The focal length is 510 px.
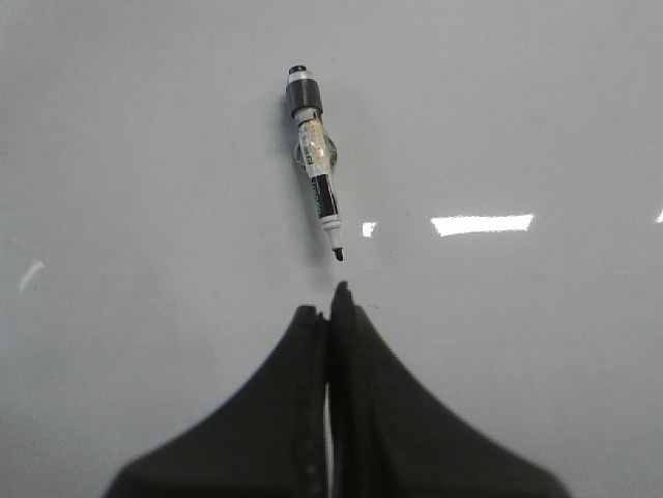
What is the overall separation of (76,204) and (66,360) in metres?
0.108

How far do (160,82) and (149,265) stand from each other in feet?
0.445

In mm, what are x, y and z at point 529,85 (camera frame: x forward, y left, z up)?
(371, -143, 102)

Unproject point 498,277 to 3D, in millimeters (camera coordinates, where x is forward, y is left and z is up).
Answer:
(354, -115, -36)

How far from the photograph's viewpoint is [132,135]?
0.375m

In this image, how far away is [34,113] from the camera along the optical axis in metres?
0.379

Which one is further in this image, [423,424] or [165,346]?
[165,346]

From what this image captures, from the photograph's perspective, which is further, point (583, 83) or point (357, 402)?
point (583, 83)

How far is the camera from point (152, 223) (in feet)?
1.194

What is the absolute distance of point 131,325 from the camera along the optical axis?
0.352 m

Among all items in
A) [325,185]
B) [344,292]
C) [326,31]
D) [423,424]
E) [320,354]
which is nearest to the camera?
[423,424]

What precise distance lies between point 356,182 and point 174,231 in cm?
13.5

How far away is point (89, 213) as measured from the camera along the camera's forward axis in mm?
366

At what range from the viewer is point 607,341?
0.347 meters

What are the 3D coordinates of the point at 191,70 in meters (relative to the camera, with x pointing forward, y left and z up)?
(0.380, 0.105, 0.116)

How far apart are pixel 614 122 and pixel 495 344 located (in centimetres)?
18.0

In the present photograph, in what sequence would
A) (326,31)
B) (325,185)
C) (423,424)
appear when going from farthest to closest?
(326,31) > (325,185) > (423,424)

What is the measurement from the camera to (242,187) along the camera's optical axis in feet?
1.201

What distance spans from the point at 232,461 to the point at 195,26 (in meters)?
0.382

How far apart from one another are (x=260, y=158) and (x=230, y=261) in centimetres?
7.8

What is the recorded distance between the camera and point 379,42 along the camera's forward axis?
0.379 metres

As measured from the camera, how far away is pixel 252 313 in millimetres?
352

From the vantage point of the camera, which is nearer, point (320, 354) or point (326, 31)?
point (320, 354)
